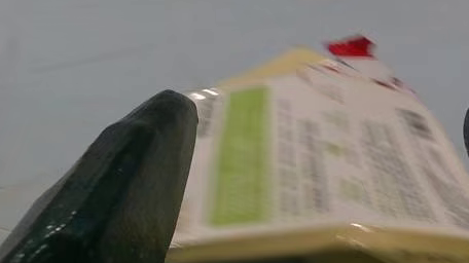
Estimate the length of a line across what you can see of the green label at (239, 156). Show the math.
Physical span ≈ 2.2 cm
Opposite edges: (217, 155), (267, 158)
Span in pixels = √((267 - 217)² + (158 - 155)²) = 50 px
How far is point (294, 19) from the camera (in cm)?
39.3
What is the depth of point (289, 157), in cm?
17.0
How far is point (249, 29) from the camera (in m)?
0.36
